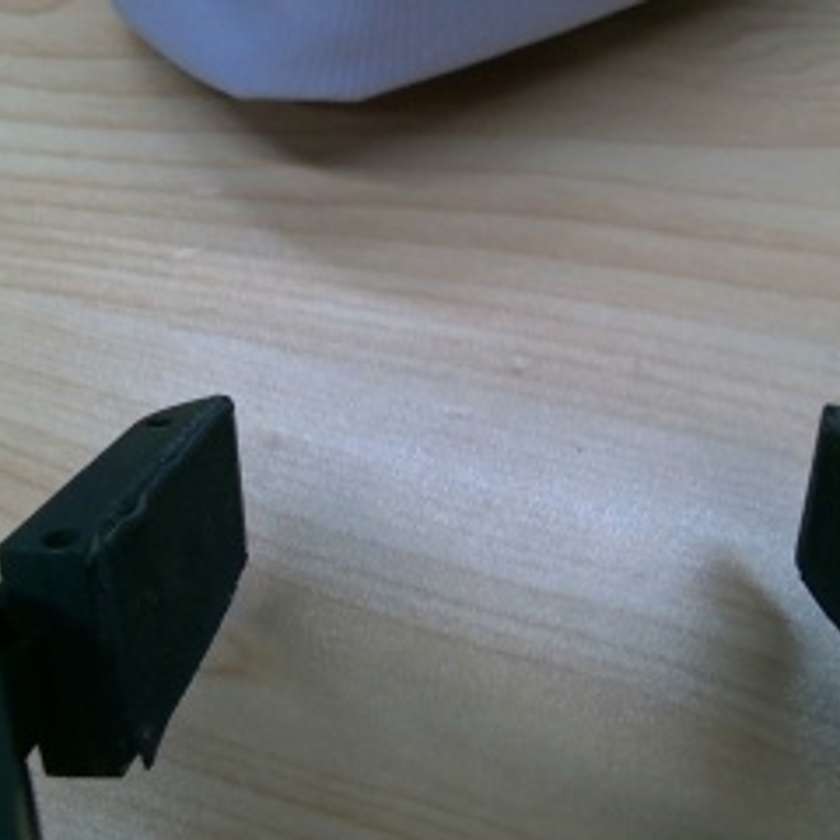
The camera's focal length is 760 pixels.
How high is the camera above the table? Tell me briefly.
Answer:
It's 10.6 centimetres up.
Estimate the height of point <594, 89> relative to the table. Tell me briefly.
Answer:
Its height is 0.0 centimetres.
